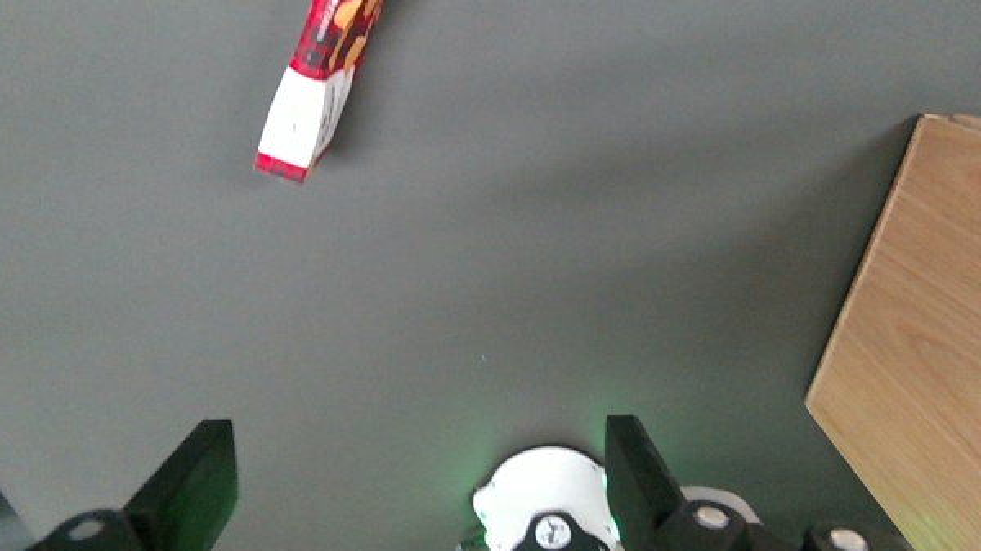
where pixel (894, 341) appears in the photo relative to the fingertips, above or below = above
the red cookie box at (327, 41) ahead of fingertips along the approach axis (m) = 0.371
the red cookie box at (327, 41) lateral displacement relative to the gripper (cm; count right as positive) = -9.3
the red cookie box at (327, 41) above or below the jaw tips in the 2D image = above
